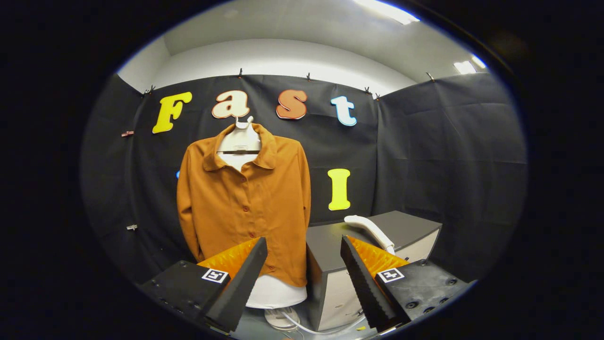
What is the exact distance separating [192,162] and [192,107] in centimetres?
64.0

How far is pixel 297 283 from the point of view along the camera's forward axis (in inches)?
15.98

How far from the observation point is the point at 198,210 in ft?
1.179

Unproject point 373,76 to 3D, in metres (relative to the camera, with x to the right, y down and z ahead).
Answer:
(0.727, -1.223, 1.194)

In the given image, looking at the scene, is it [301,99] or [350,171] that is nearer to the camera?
[301,99]

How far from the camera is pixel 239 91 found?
77.3 centimetres

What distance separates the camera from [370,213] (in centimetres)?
112.5

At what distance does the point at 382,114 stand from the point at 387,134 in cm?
23.6

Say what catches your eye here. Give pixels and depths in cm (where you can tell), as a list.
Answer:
- grey cabinet [415, 229]: 45.4 cm
- white cord [315, 333]
- white mannequin form [276, 293]
- garment steamer [370, 230]: 46.8 cm
- orange shirt [245, 202]: 41.1 cm

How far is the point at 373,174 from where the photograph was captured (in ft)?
3.672

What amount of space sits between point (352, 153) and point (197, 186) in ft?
3.175

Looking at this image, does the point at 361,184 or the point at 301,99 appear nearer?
the point at 301,99

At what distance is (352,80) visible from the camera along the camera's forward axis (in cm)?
109.9

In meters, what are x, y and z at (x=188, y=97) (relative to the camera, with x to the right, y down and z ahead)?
(-0.752, -0.585, 0.647)

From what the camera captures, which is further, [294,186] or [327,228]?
[327,228]

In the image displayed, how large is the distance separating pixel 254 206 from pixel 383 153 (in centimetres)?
107.3

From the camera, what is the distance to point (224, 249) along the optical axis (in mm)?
381

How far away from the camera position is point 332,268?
1.002ft
